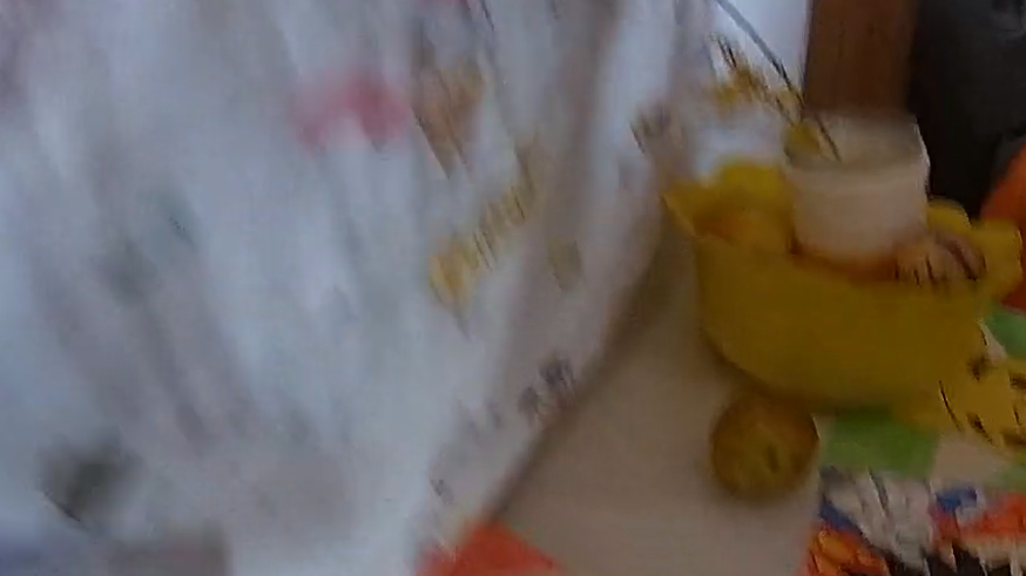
viewer distance to the yellow bowl @ [825, 338]: 44.7 cm
the yellowish fruit @ [761, 439]_width: 4.9 cm
estimated depth of the yellowish fruit @ [761, 439]: 39.6 cm
